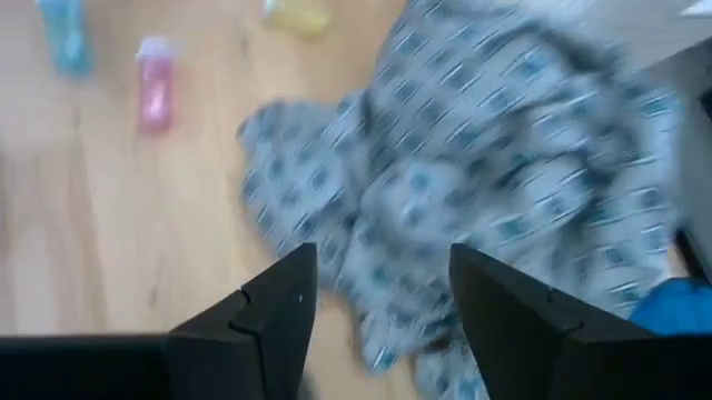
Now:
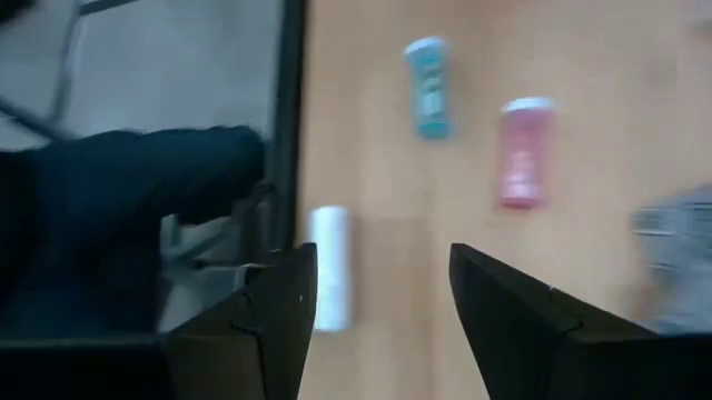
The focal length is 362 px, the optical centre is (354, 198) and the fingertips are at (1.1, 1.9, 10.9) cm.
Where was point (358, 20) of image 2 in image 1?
out of view
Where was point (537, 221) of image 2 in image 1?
[174, 141]
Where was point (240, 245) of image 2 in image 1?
out of view
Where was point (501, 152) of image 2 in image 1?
[139, 88]
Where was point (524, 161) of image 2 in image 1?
[159, 95]
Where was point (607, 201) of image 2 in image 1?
[220, 121]
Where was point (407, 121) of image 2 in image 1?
[45, 60]
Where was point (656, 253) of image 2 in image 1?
[249, 147]
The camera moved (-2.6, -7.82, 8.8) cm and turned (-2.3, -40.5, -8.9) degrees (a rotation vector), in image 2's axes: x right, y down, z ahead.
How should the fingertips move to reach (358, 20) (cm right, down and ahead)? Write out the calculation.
In image 1: out of view, so can't triangulate
Depth by eye: about 28.8 cm
Right of the camera: about 0.4 cm
Down from the camera: about -14.3 cm
From the fingertips = (right, down, depth) - fingertips = (0.4, -14.3, 28.8) - (1.1, 1.9, 10.9) = (-0.7, -16.2, 17.9) cm
Would closing now pinch that exact spot? no
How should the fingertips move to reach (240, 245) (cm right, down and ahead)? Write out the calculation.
In image 1: out of view, so can't triangulate
Depth by eye: about 22.3 cm
Right of the camera = (x - centre x) * depth / focal length = (240 - 354) * 22.3 / 362 = -7.0 cm
Down from the camera = (y - centre y) * depth / focal length = (245 - 198) * 22.3 / 362 = 2.9 cm
From the fingertips = (right, down, depth) - fingertips = (-7.0, 2.9, 22.3) - (1.1, 1.9, 10.9) = (-8.1, 1.0, 11.4) cm
Would closing now pinch that exact spot? no
